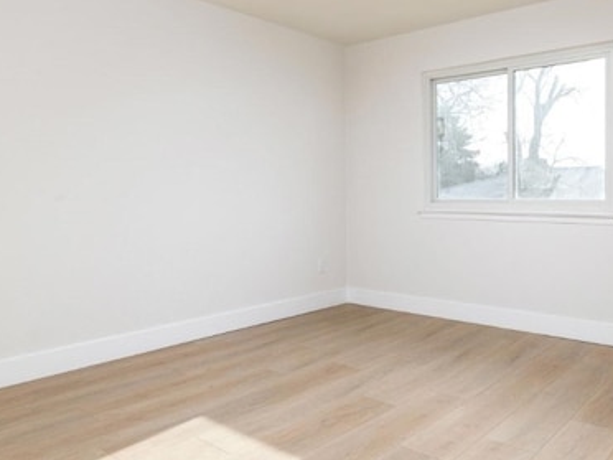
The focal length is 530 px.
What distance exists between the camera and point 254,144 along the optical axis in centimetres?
416

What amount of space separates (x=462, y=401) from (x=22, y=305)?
2.39m

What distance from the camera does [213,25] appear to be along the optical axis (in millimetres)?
3794

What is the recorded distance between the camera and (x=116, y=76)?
3.27m

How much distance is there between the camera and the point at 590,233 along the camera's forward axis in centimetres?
364

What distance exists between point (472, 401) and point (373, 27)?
302 cm

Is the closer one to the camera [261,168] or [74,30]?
[74,30]

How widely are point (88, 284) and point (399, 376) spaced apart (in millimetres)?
1918

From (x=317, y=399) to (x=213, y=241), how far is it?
158 cm

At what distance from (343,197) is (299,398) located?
8.43ft

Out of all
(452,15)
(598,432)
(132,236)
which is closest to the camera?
(598,432)

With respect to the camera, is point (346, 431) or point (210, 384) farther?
point (210, 384)

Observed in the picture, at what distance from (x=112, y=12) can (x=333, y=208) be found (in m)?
2.50

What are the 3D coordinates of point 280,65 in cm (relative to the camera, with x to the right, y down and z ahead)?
(-22, -138, 434)

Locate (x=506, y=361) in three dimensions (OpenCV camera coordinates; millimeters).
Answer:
(1218, 796, 3279)

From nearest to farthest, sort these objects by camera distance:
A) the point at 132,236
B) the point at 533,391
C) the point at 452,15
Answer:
the point at 533,391 → the point at 132,236 → the point at 452,15

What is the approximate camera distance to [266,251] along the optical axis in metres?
4.28

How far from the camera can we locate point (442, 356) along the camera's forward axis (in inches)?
133

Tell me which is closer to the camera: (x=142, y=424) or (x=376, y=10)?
(x=142, y=424)

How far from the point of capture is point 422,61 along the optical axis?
4411 mm

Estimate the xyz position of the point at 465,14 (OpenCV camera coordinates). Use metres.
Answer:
(1.23, -1.67, 3.99)

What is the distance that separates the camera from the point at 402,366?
10.5ft

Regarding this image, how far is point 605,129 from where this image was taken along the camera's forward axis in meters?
3.59
